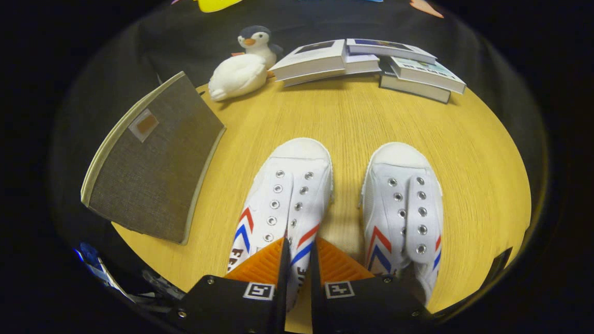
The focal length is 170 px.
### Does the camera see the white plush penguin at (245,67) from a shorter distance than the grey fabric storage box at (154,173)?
No.

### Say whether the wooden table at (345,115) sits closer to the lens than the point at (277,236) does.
No.

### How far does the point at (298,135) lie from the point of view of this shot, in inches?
10.6 inches.

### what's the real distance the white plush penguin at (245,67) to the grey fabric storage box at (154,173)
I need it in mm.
354 millimeters.

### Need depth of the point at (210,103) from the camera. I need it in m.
0.464 meters.

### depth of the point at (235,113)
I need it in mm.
372 millimeters.

